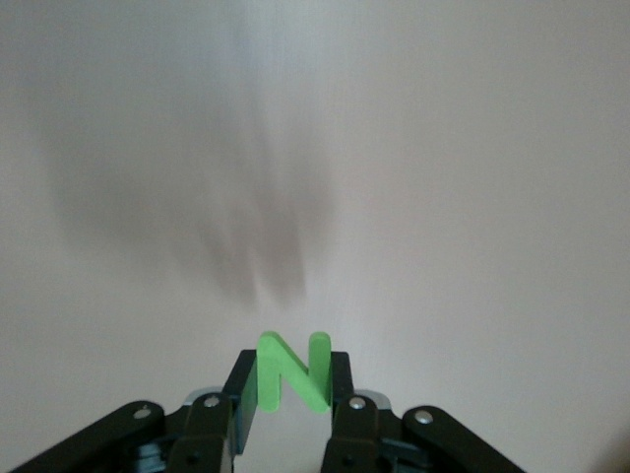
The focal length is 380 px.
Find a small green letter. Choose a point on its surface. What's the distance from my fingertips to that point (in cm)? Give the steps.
Where the fingertips would meet: pixel (294, 385), depth: about 16.4 cm
Small green letter: pixel (279, 364), depth: about 14.4 cm
Ahead = object depth - fingertip depth = 14.4 - 16.4 = -2.0 cm
Right of the fingertips: about -0.4 cm
Down from the fingertips: about -1.6 cm
Distance = sqrt(ahead^2 + right^2 + down^2) = sqrt((-2.0)^2 + (-0.4)^2 + (-1.6)^2) = 2.6 cm
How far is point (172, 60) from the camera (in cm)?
18.4
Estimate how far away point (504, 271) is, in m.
0.227
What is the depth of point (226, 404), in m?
0.117
